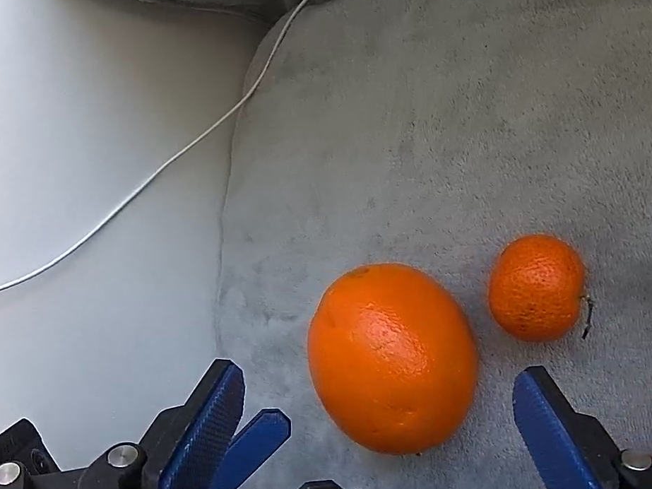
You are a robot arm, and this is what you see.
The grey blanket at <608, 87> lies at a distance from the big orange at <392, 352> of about 125 mm.
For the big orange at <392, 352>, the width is 60 mm.
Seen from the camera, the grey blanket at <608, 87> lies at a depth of 137 mm.
